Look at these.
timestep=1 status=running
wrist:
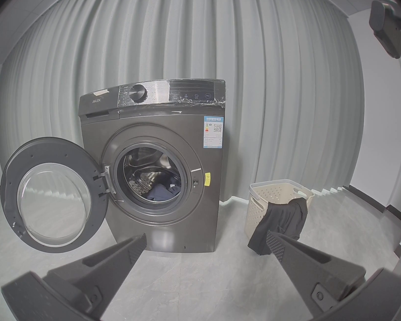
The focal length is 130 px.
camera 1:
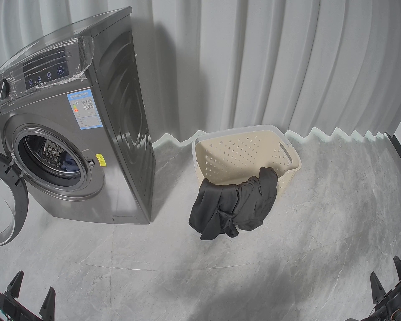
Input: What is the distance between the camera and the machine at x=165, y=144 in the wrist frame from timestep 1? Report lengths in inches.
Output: 18.0 inches
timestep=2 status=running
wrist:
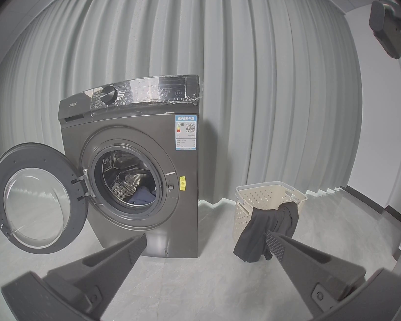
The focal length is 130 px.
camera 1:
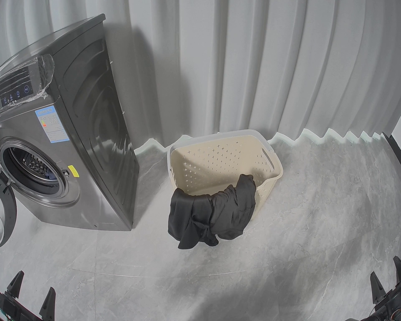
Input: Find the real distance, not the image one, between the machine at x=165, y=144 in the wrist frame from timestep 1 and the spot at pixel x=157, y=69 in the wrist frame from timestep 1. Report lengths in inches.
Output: 29.5 inches
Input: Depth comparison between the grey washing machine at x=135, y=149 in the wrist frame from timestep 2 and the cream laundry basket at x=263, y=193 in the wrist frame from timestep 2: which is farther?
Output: The cream laundry basket
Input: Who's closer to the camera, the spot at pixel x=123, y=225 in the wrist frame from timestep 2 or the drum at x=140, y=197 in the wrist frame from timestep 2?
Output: The spot at pixel x=123, y=225 in the wrist frame from timestep 2
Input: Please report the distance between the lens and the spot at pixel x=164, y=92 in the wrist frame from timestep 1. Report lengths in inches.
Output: 15.5 inches
